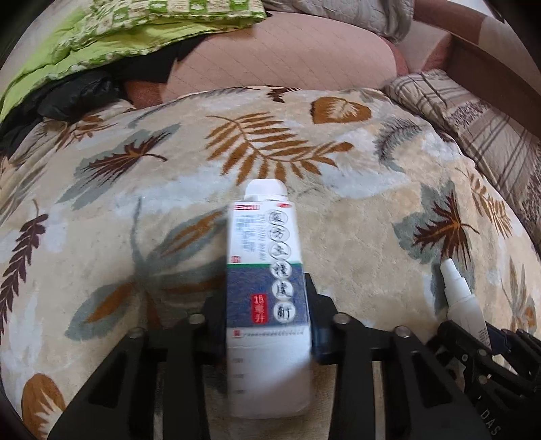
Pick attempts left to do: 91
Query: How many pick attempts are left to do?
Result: 91 pick attempts
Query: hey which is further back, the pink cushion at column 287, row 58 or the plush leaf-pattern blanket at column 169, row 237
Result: The pink cushion
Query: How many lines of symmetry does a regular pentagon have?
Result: Five
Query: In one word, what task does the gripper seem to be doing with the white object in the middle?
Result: Grasping
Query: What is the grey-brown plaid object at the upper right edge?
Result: A cushion
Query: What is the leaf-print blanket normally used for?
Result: Covering things or keeping warm
